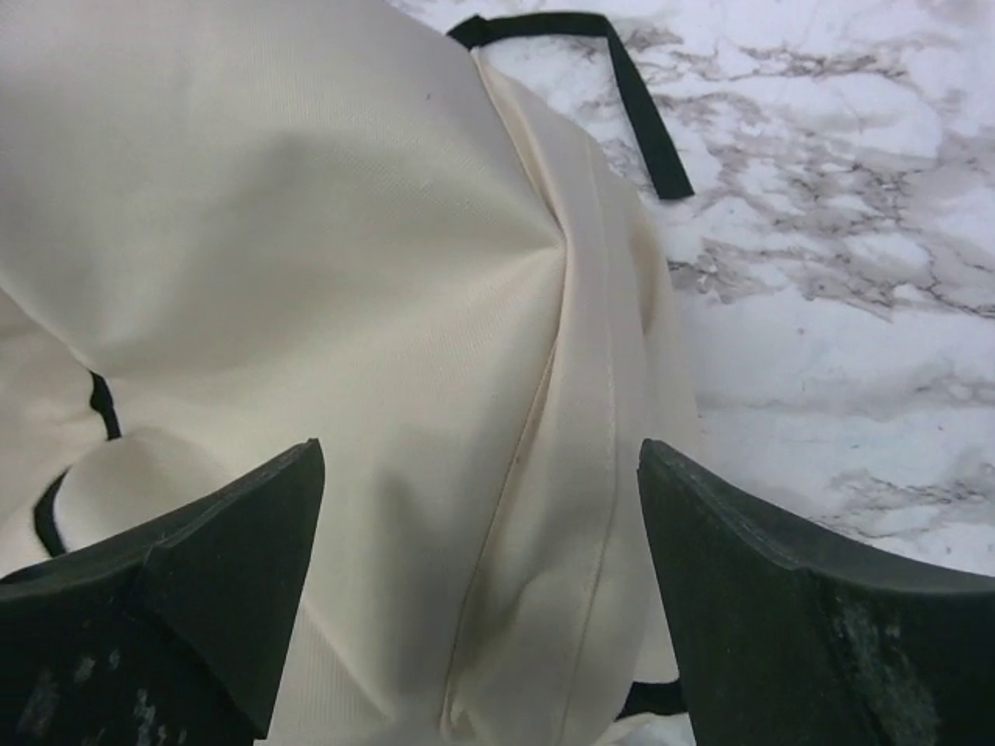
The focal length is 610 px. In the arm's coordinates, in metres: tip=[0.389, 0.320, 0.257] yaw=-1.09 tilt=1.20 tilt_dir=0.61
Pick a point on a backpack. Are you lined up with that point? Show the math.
Backpack: pixel (291, 224)
Where the gripper would land, going straight down: (485, 460)
Gap right in the image ≈ -0.045 m
Gap up in the image ≈ 0.062 m
Image right, in the arm's axes = (cos(yaw), sin(yaw)) = (cos(-1.09), sin(-1.09)) = (0.462, -0.887)
Image up, in the arm's axes = (-sin(yaw), cos(yaw)) = (0.887, 0.462)
Move = gap right × image right + gap up × image up = -0.045 × (0.462, -0.887) + 0.062 × (0.887, 0.462) = (0.034, 0.069) m
Goal = tip + move = (0.389, 0.320) + (0.034, 0.069) = (0.423, 0.389) m
Length of the move = √(0.034² + 0.069²) = 0.077 m
Lined up (within 0.02 m)? 0.077 ≥ 0.02, so no
